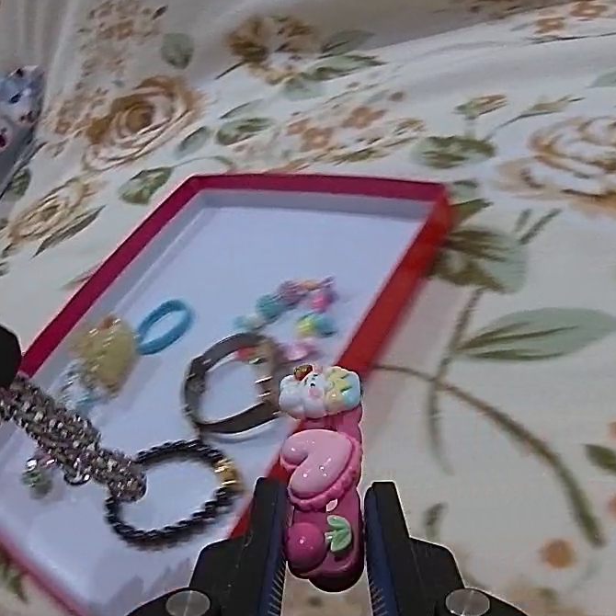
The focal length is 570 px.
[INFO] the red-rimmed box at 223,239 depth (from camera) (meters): 0.394
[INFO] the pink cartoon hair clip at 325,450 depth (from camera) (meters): 0.125
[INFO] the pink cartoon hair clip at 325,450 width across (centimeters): 1.5
